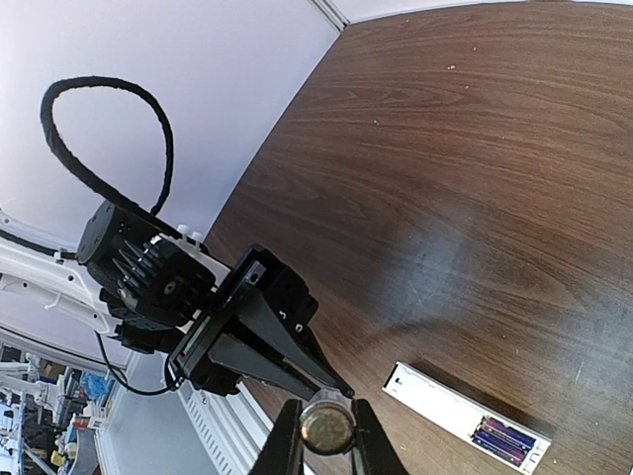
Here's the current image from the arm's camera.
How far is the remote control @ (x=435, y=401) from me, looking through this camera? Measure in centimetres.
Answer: 23.9 cm
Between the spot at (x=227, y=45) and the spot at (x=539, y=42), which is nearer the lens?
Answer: The spot at (x=539, y=42)
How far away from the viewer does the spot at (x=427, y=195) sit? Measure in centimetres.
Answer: 35.8 cm
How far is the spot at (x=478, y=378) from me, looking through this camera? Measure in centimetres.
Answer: 24.4 cm
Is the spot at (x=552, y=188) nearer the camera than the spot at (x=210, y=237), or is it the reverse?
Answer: The spot at (x=552, y=188)
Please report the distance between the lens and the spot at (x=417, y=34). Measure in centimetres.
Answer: 50.1 cm
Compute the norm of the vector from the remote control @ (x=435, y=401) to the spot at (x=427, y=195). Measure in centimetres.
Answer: 21.6 cm
